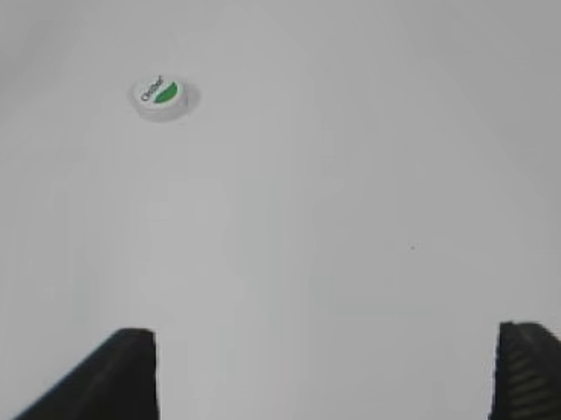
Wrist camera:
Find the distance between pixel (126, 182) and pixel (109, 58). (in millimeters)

Roughly 90 mm in a straight line.

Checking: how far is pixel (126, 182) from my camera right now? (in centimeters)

Approximately 40.3 cm.

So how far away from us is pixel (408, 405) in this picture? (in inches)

The camera is 13.1 in from pixel (408, 405).

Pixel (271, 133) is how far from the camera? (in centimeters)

Approximately 41.9 cm.

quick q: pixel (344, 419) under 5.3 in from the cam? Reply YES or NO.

NO

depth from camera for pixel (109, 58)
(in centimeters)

Estimated at 45.1 cm.

